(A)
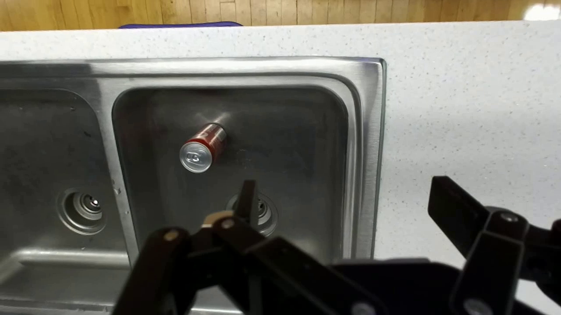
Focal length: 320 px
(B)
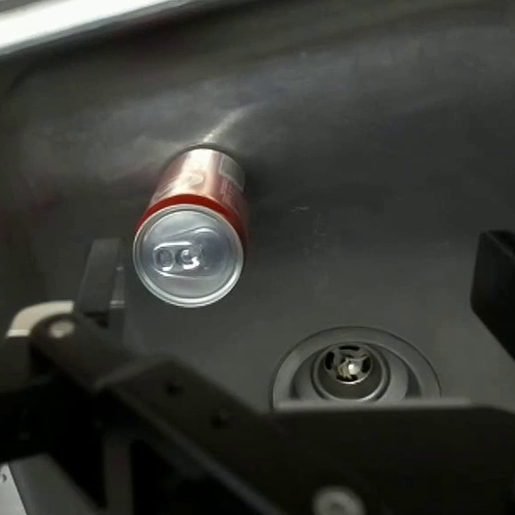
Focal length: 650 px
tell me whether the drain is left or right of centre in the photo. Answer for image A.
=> Left.
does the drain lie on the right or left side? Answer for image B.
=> Right.
